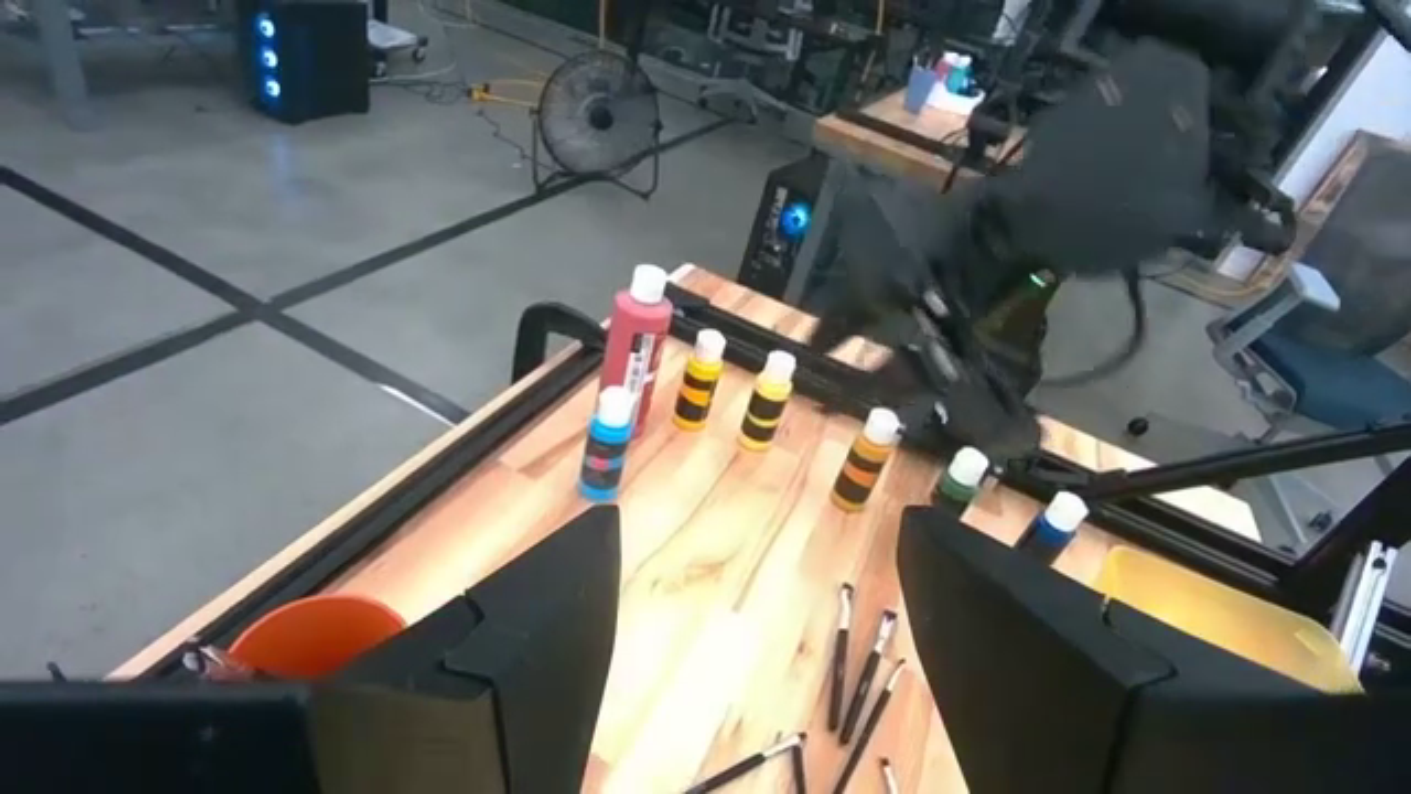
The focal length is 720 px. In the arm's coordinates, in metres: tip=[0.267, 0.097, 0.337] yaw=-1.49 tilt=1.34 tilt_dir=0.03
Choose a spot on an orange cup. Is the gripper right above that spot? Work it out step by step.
Orange cup: at (320, 629)
Where the gripper would land: below the picture
Offset right in the picture ≈ -0.152 m
Offset up in the picture ≈ 0.148 m
Picture right, in the arm's axes = (cos(yaw), sin(yaw)) = (cos(-1.49), sin(-1.49)) = (0.081, -0.997)
Picture up, in the arm's axes = (-sin(yaw), cos(yaw)) = (0.997, 0.081)
Move = offset right × picture right + offset up × picture up = -0.152 × (0.081, -0.997) + 0.148 × (0.997, 0.081) = (0.135, 0.164) m
Goal = tip + move = (0.267, 0.097) + (0.135, 0.164) = (0.402, 0.261) m
Length of the move = √(0.135² + 0.164²) = 0.212 m
Lined up (within 0.02 m)? 0.212 ≥ 0.02, so no
